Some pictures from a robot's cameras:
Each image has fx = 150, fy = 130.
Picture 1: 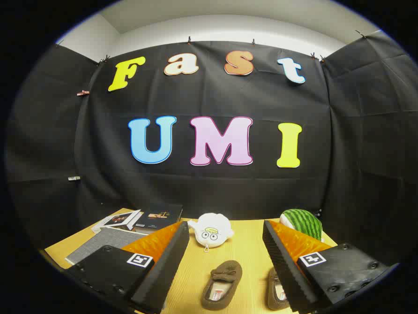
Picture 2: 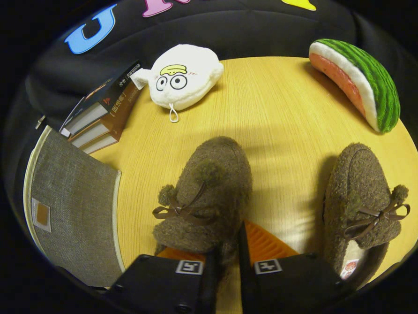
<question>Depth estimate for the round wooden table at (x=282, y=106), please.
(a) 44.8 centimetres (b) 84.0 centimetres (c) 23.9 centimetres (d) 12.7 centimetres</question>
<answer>(c) 23.9 centimetres</answer>
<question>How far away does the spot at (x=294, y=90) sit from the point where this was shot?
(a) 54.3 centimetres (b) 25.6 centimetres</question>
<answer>(b) 25.6 centimetres</answer>
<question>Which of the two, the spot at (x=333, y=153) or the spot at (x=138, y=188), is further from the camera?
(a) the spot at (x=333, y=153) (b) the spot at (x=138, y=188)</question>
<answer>(b) the spot at (x=138, y=188)</answer>
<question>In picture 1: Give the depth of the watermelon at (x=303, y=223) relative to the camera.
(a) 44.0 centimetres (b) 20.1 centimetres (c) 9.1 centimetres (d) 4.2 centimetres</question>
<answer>(a) 44.0 centimetres</answer>
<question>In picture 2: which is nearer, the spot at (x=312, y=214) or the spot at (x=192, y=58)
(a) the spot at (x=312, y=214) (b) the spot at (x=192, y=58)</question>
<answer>(a) the spot at (x=312, y=214)</answer>
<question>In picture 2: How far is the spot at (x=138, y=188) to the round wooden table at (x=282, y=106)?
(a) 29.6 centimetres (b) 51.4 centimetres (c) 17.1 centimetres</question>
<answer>(a) 29.6 centimetres</answer>
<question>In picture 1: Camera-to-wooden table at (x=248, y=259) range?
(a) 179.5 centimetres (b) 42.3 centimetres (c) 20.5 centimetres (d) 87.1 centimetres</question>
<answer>(b) 42.3 centimetres</answer>
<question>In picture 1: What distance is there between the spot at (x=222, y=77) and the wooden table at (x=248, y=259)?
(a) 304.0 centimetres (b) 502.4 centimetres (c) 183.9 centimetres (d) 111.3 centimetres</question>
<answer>(d) 111.3 centimetres</answer>
